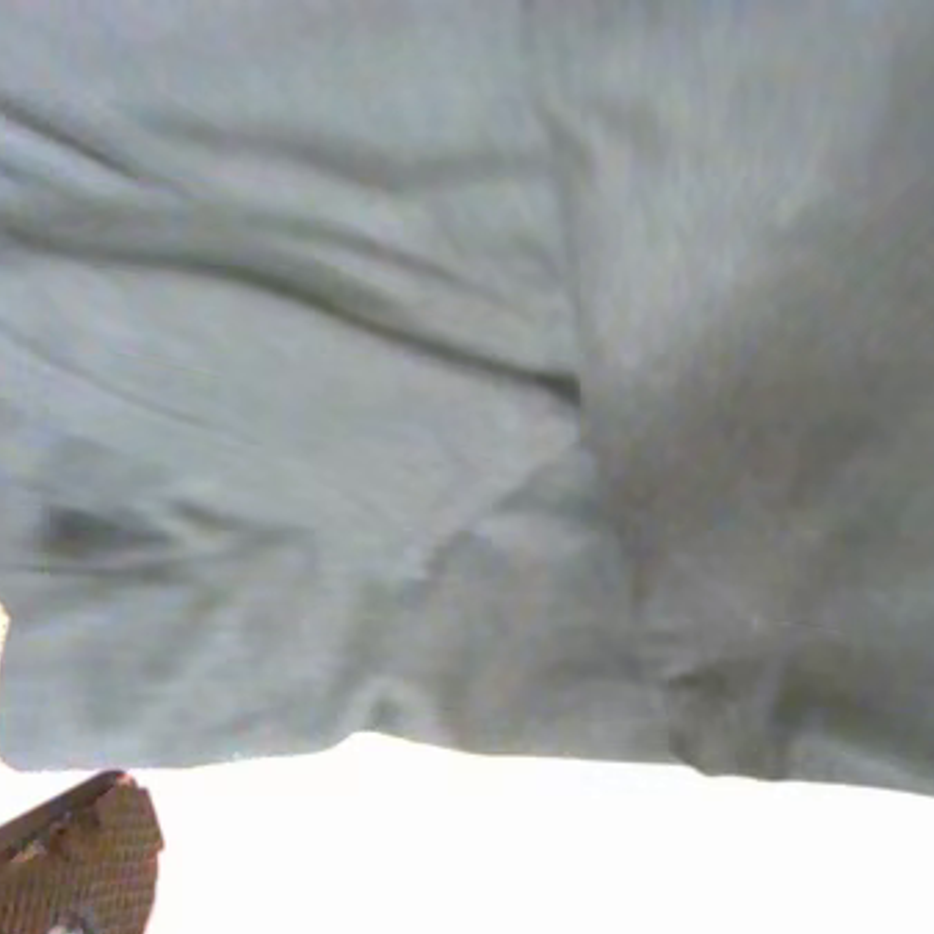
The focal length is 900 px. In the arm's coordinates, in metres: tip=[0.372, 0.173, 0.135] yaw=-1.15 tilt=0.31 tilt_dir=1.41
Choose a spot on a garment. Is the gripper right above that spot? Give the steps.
Garment: at (631, 377)
Going straight down, the gripper lands at: (720, 496)
Gap right in the image ~ -0.024 m
Gap up in the image ~ 0.028 m
Image right, in the arm's axes = (cos(yaw), sin(yaw)) = (cos(-1.15), sin(-1.15)) = (0.408, -0.913)
Image up, in the arm's axes = (-sin(yaw), cos(yaw)) = (0.913, 0.408)
Move = gap right * image right + gap up * image up = -0.024 * (0.408, -0.913) + 0.028 * (0.913, 0.408) = (0.016, 0.033) m
Goal = tip + move = (0.372, 0.173) + (0.016, 0.033) = (0.388, 0.206) m
Distance to move = sqrt(0.016**2 + 0.033**2) = 0.037 m
Lined up (within 0.02 m)? 0.037 >= 0.02, so no
